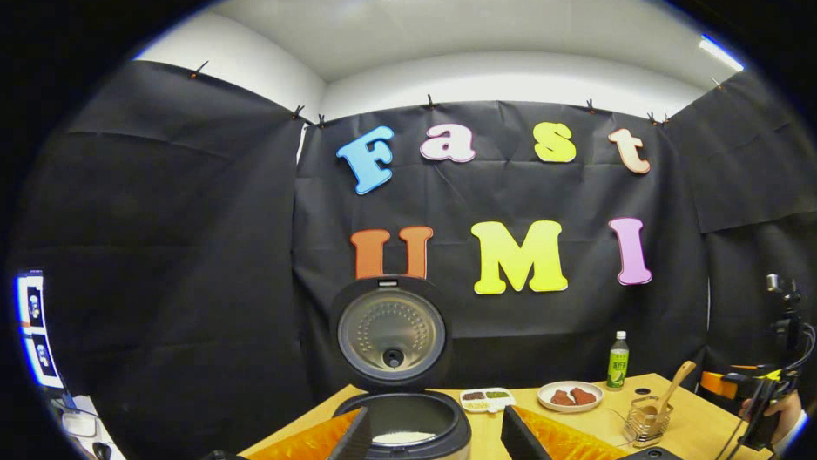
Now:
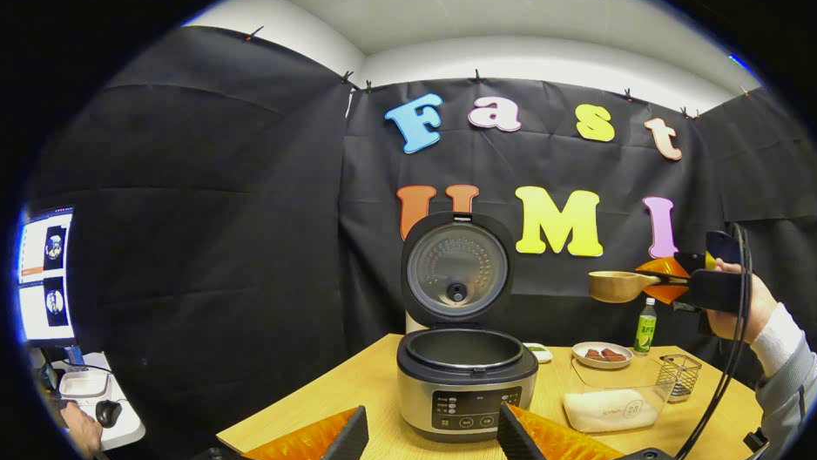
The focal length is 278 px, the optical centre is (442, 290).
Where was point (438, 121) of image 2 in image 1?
[390, 156]
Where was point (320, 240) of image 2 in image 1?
[276, 289]
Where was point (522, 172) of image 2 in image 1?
[477, 207]
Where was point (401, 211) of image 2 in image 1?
[356, 258]
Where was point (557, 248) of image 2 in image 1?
[518, 286]
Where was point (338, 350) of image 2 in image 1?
[304, 398]
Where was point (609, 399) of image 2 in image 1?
hidden
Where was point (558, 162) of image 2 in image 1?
[516, 191]
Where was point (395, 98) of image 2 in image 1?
[347, 132]
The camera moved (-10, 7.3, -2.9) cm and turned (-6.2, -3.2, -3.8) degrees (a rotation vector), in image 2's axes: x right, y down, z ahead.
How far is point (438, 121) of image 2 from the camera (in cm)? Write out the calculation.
In image 1: (390, 156)
Lens distortion: too large to triangulate
Depth ≈ 97.0 cm
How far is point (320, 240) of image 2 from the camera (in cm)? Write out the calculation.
In image 1: (276, 289)
Lens distortion: too large to triangulate
Depth ≈ 93.3 cm
